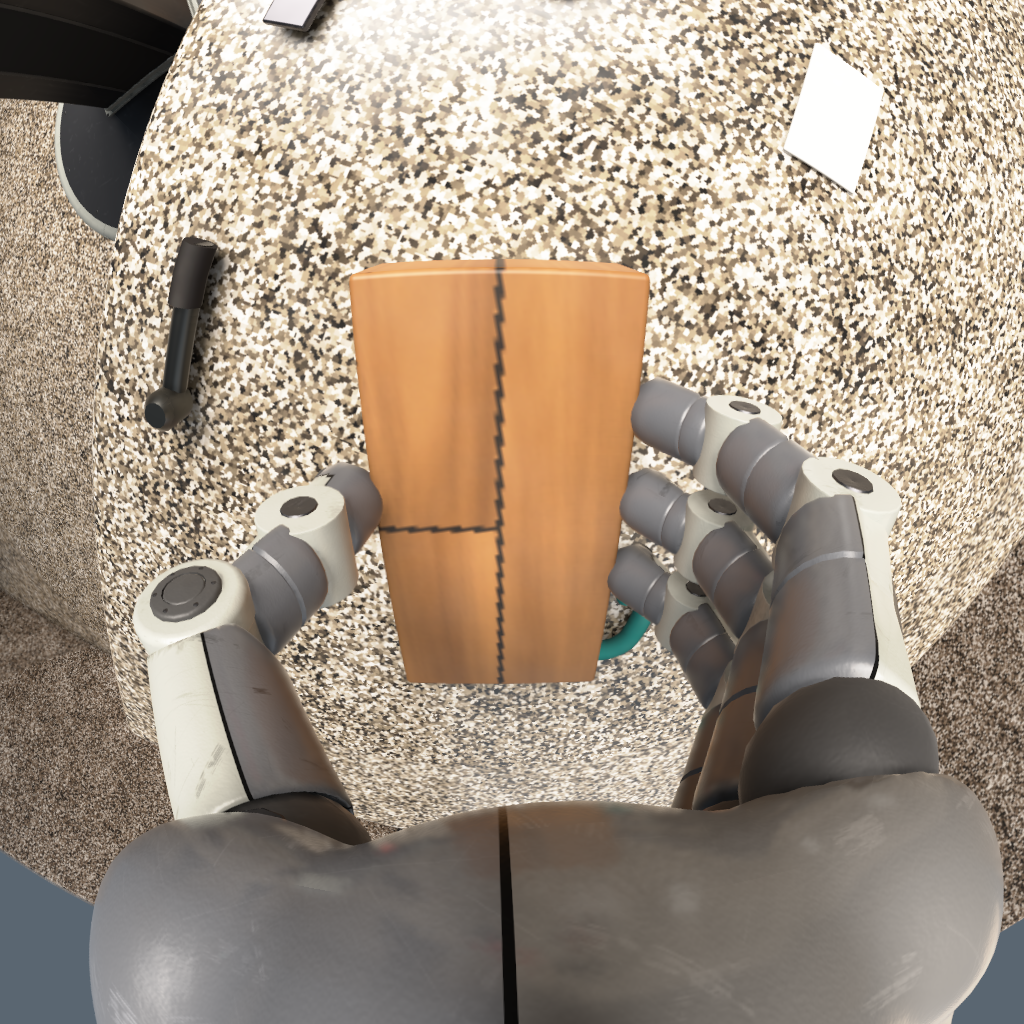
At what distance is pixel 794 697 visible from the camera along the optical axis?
4.9cm

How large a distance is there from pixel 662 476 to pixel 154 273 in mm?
333

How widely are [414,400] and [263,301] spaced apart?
207mm

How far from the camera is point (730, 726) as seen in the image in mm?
79

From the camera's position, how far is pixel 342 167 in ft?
0.746

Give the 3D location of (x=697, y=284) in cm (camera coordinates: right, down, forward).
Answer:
(11.2, -13.8, 26.9)

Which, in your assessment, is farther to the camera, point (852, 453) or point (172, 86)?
point (852, 453)

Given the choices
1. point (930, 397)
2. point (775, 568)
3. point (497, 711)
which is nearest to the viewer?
point (775, 568)

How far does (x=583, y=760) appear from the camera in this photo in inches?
21.15

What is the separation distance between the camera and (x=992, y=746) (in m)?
0.760

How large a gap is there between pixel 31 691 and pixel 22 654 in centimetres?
19.1

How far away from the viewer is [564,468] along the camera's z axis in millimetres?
149

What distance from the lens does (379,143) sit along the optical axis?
221 mm

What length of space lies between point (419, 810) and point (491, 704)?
28.9cm

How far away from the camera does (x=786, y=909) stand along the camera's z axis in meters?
0.022

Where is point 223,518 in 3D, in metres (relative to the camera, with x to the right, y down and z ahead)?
(-0.226, 0.005, 0.349)

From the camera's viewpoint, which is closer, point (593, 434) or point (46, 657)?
point (593, 434)

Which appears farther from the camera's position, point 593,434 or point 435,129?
point 435,129

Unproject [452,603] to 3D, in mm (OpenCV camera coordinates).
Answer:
(-21, 33, 177)

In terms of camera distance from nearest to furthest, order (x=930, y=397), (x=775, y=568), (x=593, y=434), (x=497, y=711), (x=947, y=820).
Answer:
(x=947, y=820) → (x=775, y=568) → (x=593, y=434) → (x=930, y=397) → (x=497, y=711)

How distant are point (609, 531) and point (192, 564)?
4.83 inches

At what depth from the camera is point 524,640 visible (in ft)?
0.616

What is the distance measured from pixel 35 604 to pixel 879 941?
8.496 ft
